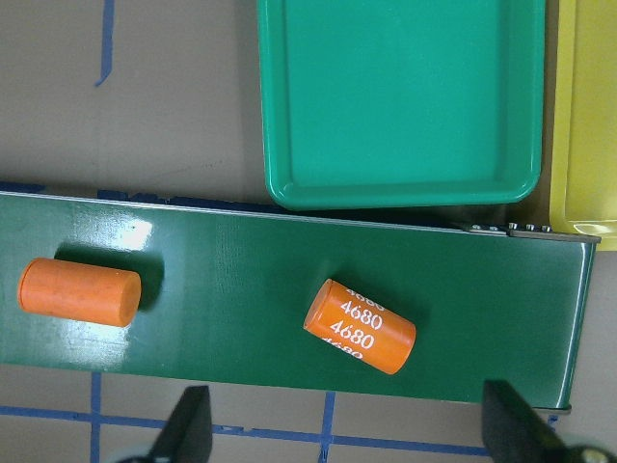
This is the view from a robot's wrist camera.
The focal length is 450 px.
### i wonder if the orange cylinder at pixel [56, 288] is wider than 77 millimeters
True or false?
False.

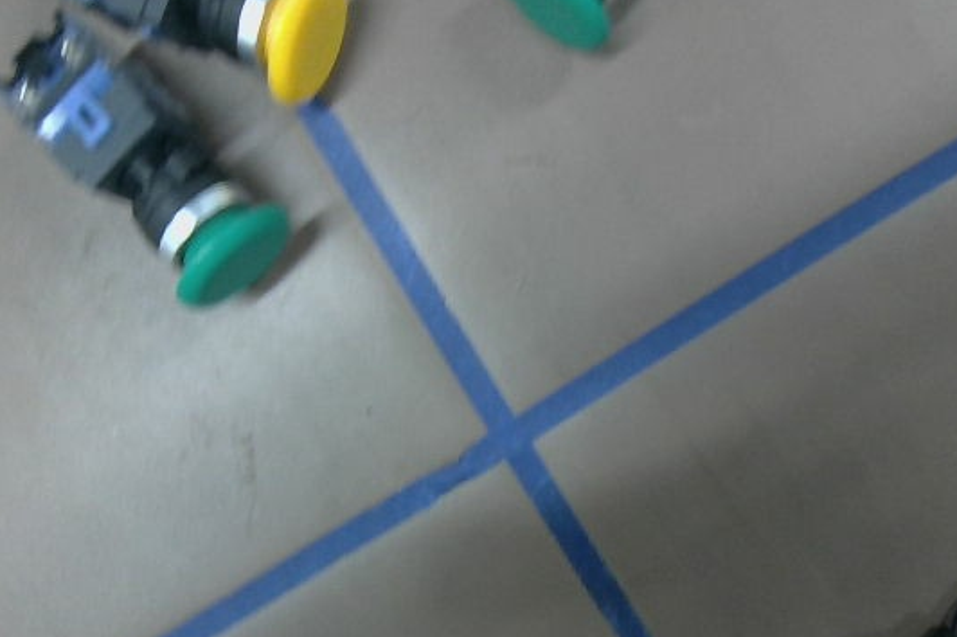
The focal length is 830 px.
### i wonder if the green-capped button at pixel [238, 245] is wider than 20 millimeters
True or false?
True.

